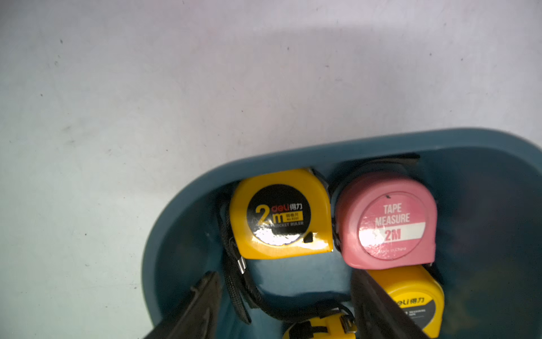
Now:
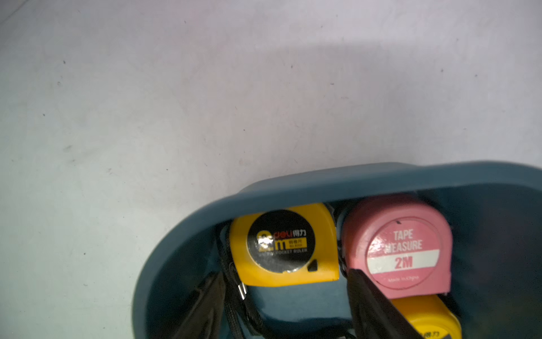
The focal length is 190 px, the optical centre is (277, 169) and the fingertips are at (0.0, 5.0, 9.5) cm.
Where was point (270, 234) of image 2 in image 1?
[269, 208]
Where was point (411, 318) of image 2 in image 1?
[399, 286]
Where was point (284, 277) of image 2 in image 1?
[281, 250]
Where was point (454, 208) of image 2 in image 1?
[439, 182]
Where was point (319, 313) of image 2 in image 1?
[314, 287]
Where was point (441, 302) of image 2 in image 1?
[426, 271]
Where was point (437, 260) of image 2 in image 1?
[423, 232]
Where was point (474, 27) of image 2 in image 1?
[461, 13]
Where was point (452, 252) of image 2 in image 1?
[436, 225]
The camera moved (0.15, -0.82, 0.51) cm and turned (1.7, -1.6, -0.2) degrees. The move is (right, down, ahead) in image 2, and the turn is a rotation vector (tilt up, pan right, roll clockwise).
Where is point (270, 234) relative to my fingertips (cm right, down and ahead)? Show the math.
Same point in image 1: (269, 208)
Lens distortion: small
Corrected for the turn = (269, 208) rotated by (-1.7, 1.6, 0.2) degrees = (274, 214)
Disparity in y = 214 − 234 = -20 px
Pixels from centre = 214 − 169 = 45 px
Depth = (focal length × move down − pixels from centre × move ahead) ÷ disparity = (190 × (-0.82) − 45 × 0.51) ÷ (-20) = (-155.8 − 22.95) ÷ (-20) = -178.75 ÷ (-20) = 8.9 cm
Right of the camera ≈ -0.3 cm
Down from the camera ≈ 2.9 cm
From the fingertips = (right, down, depth) − fingertips = (-0.3, 2.9, 8.9) − (0.0, 5.0, 9.5) = (-0.3, -2.1, -0.6) cm
Between the fingers? no
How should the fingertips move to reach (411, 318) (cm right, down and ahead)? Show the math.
Same point in image 1: (399, 286)
Lens distortion: small
Corrected for the turn = (399, 286) rotated by (-1.7, 1.6, 0.2) degrees = (409, 297)
Disparity in y = 297 − 318 = -21 px
Pixels from centre = 297 − 169 = 128 px
Depth = (focal length × move down − pixels from centre × move ahead) ÷ disparity = (190 × (-0.82) − 128 × 0.51) ÷ (-21) = (-155.8 − 65.28) ÷ (-21) = -221.08 ÷ (-21) = 10.5 cm
Right of the camera ≈ 7.4 cm
Down from the camera ≈ 7.7 cm
From the fingertips = (right, down, depth) − fingertips = (7.4, 7.7, 10.5) − (0.0, 5.0, 9.5) = (7.4, 2.7, 1.0) cm
Between the fingers? no
